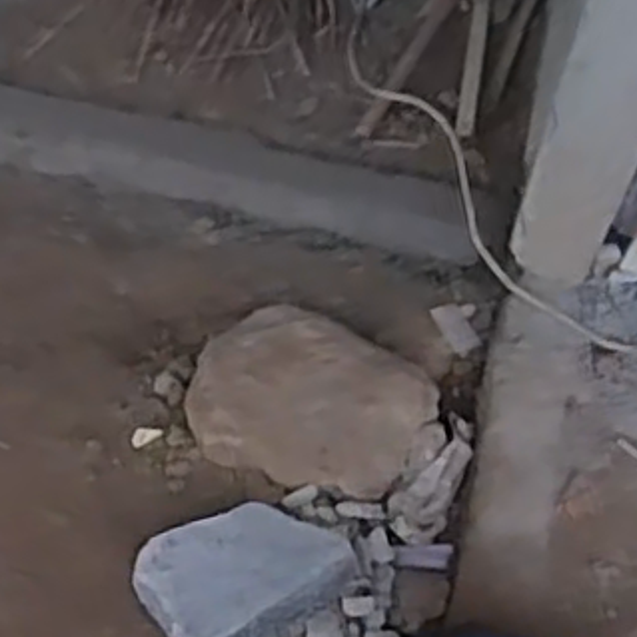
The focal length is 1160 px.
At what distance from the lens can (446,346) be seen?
1824 mm

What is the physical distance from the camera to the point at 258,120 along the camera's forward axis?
6.993 feet

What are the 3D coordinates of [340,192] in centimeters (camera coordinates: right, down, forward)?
(3.8, -22.1, 203.4)

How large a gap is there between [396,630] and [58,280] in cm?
80.1

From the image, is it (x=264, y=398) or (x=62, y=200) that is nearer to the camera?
(x=264, y=398)

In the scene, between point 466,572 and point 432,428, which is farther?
point 432,428

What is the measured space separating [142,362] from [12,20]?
86.8 centimetres

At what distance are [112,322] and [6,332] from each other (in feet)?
0.56

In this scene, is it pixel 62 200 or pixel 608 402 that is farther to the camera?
pixel 62 200

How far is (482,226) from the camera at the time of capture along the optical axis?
1.99 meters

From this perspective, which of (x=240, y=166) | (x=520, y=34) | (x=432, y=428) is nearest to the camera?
(x=432, y=428)

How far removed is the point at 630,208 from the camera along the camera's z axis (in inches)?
74.62

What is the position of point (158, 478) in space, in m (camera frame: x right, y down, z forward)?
(-0.232, 0.232, 1.676)

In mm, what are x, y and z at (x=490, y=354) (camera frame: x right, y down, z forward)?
(275, 58, 1857)

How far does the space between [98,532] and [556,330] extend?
774 mm

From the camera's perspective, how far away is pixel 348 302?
1897 millimetres

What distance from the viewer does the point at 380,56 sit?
7.250 feet

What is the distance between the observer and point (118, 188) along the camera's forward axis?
211.0cm

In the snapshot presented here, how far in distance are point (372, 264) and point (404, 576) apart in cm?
58.0

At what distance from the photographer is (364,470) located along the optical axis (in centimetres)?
168.5

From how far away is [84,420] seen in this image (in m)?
1.74

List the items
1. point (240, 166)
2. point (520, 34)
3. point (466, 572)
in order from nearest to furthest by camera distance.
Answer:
point (466, 572), point (240, 166), point (520, 34)

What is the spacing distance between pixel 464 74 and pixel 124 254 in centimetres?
78.1
